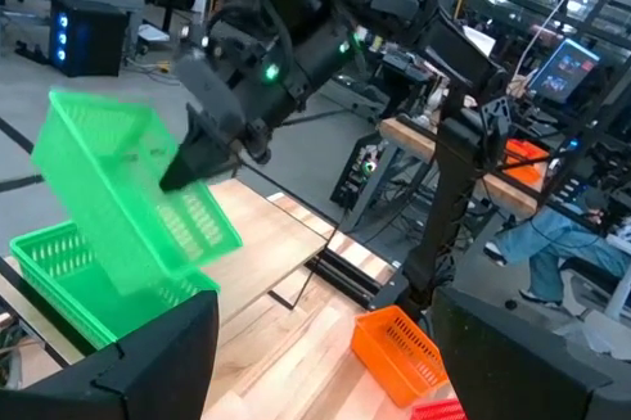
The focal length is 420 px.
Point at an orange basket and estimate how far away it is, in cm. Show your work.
Pixel: (375, 347)
Endpoints: (367, 314), (428, 391)
Size in pixels = sqrt((428 - 367)**2 + (391 - 314)**2) = 98 px
Physical size ~ 15.2 cm
Depth = focal length * physical size / size in pixels = 420 * 15.2 / 98 = 65.1 cm
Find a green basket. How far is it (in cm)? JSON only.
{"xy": [163, 230], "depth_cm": 38.2}
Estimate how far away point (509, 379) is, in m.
0.07
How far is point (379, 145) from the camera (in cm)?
266.7
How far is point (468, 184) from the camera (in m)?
0.56
